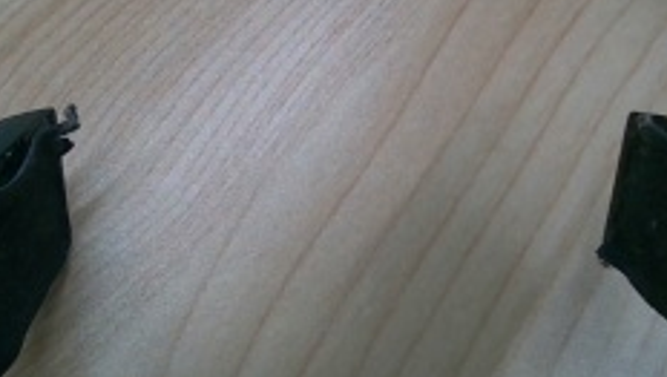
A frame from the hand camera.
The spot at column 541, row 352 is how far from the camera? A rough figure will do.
Looks like 11 cm.
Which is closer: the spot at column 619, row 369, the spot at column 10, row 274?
The spot at column 10, row 274, I think.
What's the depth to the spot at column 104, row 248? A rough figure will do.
Looks like 10 cm.
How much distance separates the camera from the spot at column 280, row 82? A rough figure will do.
It's about 12 cm away.
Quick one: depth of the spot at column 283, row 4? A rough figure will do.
It's roughly 12 cm from the lens.
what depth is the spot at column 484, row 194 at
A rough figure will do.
It's about 12 cm away.
